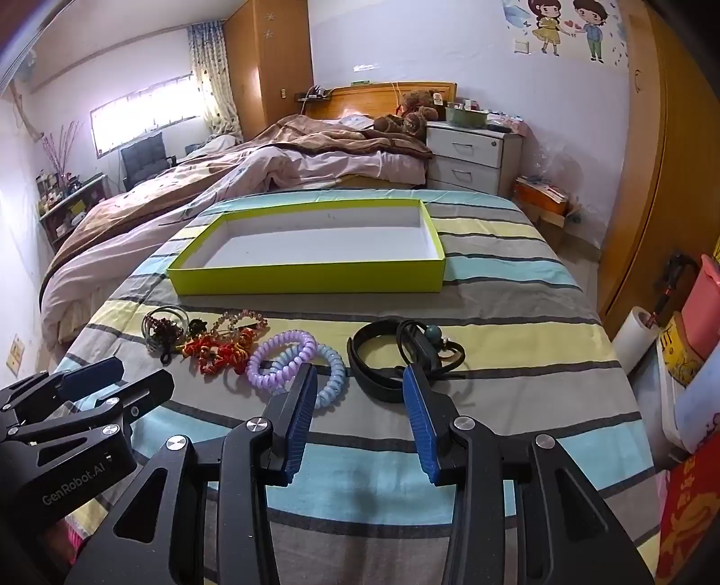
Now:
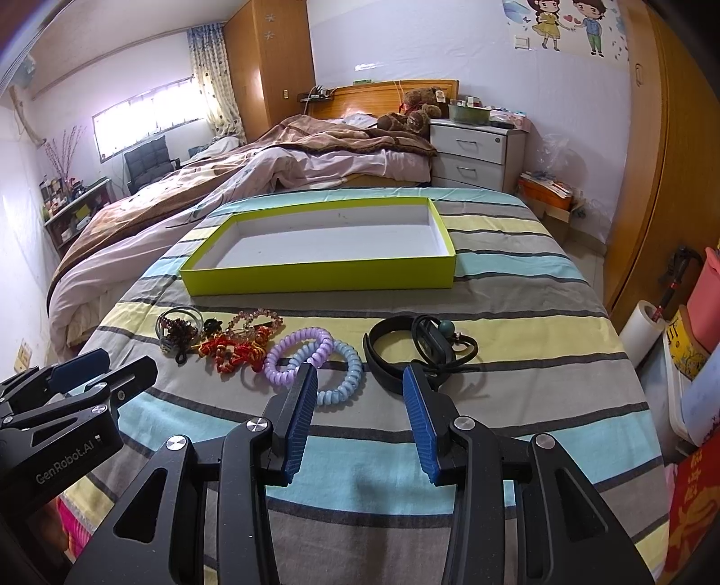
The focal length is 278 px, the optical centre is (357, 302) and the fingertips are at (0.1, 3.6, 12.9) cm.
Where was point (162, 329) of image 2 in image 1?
[148, 328]
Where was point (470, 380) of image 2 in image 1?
[456, 388]
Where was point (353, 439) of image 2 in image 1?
[333, 446]
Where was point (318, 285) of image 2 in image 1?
[304, 287]
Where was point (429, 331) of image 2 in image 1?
[415, 337]
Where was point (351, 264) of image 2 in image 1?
[339, 266]
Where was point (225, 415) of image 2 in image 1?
[207, 417]
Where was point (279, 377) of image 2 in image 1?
[260, 380]
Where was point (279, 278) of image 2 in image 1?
[266, 279]
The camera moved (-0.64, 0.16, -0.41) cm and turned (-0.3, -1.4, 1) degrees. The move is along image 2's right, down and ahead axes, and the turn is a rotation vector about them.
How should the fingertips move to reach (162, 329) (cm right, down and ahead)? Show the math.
Same point in image 1: (148, 328)
Lens distortion: too large to triangulate
Depth by eye ≈ 21.1 cm
Right of the camera ≈ -18.1 cm
Down from the camera ≈ 2.5 cm
Offset = (right, down, depth) - fingertips = (-18.1, 2.5, 21.1) - (0.1, 3.6, 12.9) = (-18.2, -1.1, 8.2) cm
Would the fingertips close on that exact spot? no
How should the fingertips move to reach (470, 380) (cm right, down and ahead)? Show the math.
Same point in image 1: (456, 388)
Lens distortion: small
Corrected for the turn = (456, 388) rotated by (0.3, 1.4, -1) degrees = (465, 385)
Disparity in x = 465 - 470 = -5 px, too small to triangulate
Depth by eye ≈ 17.1 cm
Right of the camera ≈ 7.6 cm
Down from the camera ≈ 5.3 cm
Offset = (right, down, depth) - fingertips = (7.6, 5.3, 17.1) - (0.1, 3.6, 12.9) = (7.5, 1.7, 4.2) cm
Would the fingertips close on that exact spot? no
